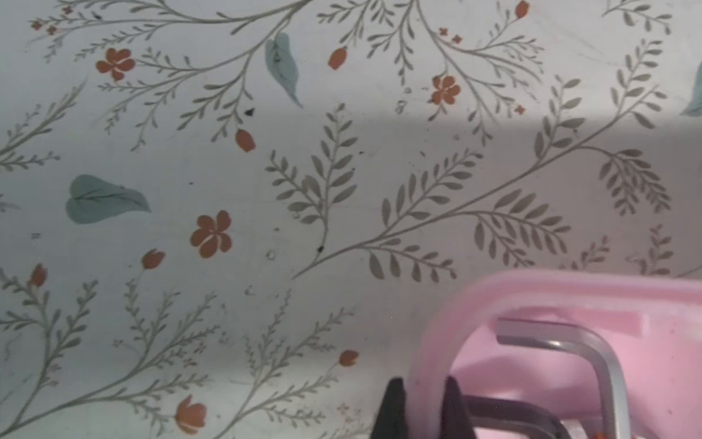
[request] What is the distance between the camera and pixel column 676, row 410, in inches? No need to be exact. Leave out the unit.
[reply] 5
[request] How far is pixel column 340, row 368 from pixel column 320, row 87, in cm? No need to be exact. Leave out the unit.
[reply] 10
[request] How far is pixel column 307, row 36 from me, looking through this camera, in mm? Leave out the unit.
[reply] 169
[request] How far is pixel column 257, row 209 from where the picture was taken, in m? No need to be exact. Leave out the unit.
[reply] 0.16
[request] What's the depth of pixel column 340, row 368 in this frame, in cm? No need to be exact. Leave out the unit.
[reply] 15
